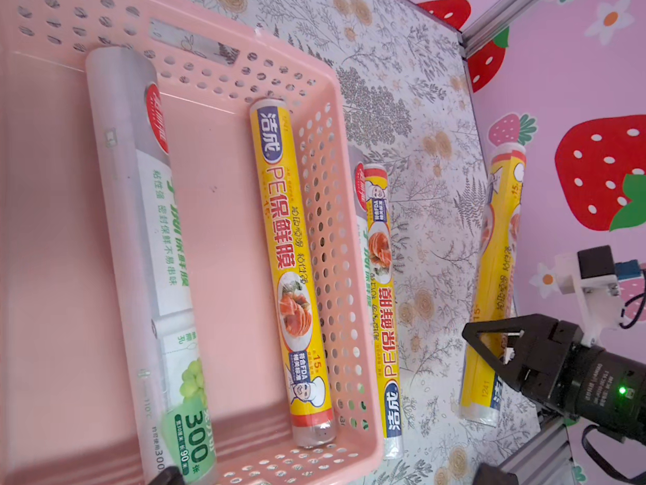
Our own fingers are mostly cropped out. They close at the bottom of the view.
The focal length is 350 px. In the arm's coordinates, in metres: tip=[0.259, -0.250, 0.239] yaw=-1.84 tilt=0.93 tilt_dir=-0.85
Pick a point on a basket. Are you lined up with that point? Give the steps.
Basket: at (46, 460)
Where the gripper would land, going straight down: (180, 419)
Gap right in the picture ≈ -0.071 m
Gap up in the picture ≈ -0.023 m
Picture right, in the arm's axes = (cos(yaw), sin(yaw)) = (cos(-1.84), sin(-1.84)) = (-0.266, -0.964)
Picture up, in the arm's axes = (-sin(yaw), cos(yaw)) = (0.964, -0.266)
Move = gap right · picture right + gap up · picture up = -0.071 · (-0.266, -0.964) + (-0.023) · (0.964, -0.266) = (-0.003, 0.075) m
New position = tip + move = (0.259, -0.250) + (-0.003, 0.075) = (0.256, -0.175) m
Length of the move = √((-0.003)² + 0.075²) = 0.075 m
Lined up (within 0.02 m)? 0.075 ≥ 0.02, so no
